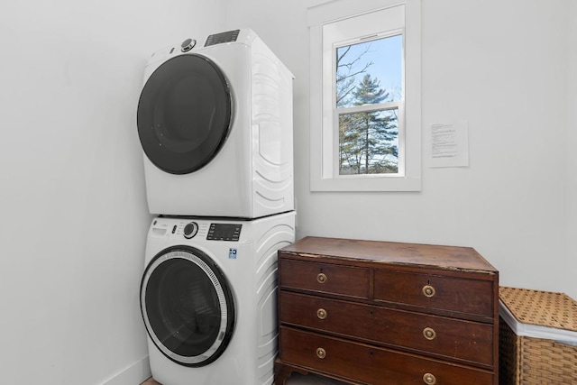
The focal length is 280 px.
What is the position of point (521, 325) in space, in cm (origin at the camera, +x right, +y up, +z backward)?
(99, -57, -118)

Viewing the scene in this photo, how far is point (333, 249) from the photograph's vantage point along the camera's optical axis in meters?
1.58

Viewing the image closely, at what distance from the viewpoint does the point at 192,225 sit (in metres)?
1.42

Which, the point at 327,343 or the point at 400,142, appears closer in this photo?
the point at 327,343

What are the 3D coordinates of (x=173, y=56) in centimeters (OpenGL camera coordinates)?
(-60, 71, -145)

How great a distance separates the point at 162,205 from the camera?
4.94 feet

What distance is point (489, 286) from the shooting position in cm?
112

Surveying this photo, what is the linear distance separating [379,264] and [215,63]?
1.22 meters

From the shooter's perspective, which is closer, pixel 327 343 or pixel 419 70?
pixel 327 343

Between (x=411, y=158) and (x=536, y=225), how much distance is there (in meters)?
0.75

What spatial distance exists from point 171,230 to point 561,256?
2.09 metres

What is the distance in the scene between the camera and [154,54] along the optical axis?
5.00ft

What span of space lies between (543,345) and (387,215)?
94 centimetres

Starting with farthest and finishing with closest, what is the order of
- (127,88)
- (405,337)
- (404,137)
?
(404,137) > (127,88) > (405,337)

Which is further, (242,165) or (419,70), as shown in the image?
(419,70)

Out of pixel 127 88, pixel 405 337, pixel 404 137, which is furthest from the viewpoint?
pixel 404 137

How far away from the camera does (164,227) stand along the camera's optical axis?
1.49 meters

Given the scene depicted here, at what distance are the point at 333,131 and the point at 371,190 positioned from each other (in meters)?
0.57

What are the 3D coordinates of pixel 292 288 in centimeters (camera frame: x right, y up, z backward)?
(2, -50, -147)

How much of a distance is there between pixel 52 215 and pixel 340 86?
1.94 m

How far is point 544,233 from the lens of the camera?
1.53m

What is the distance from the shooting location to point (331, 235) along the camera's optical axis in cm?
202

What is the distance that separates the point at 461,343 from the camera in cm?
116
